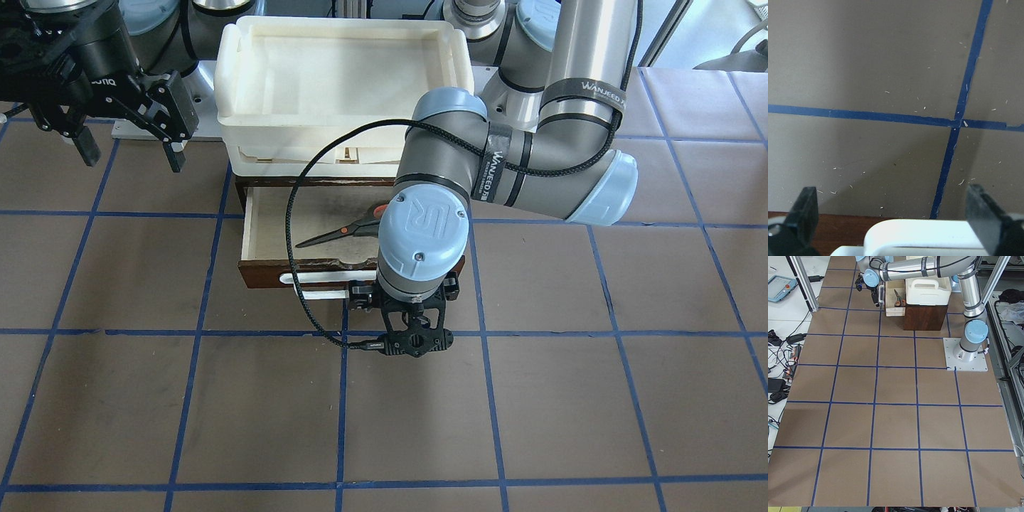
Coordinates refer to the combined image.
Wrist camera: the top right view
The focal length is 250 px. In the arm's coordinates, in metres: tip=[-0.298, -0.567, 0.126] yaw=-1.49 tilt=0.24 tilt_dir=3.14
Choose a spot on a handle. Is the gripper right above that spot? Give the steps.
Handle: at (923, 234)
Going straight down, the gripper lands at: (888, 113)
Offset right in the image ≈ 0.025 m
Offset up in the image ≈ -0.060 m
Image right, in the arm's axes = (cos(yaw), sin(yaw)) = (cos(-1.49), sin(-1.49)) = (0.081, -0.997)
Image up, in the arm's axes = (-sin(yaw), cos(yaw)) = (0.997, 0.081)
Move = offset right · image right + offset up · image up = 0.025 · (0.081, -0.997) + (-0.060) · (0.997, 0.081) = (-0.058, -0.030) m
Target = tip + move = (-0.298, -0.567) + (-0.058, -0.030) = (-0.356, -0.597) m
Distance to move = √((-0.058)² + (-0.030)²) = 0.065 m
Lined up (within 0.02 m)? 0.065 ≥ 0.02, so no
